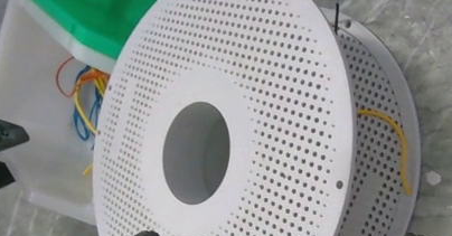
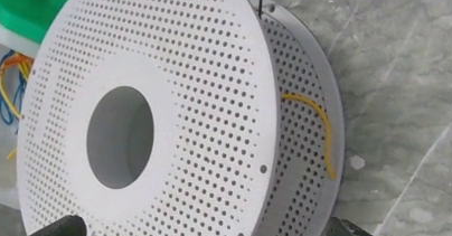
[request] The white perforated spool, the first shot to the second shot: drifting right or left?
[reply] left
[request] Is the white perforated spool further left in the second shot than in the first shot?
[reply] yes
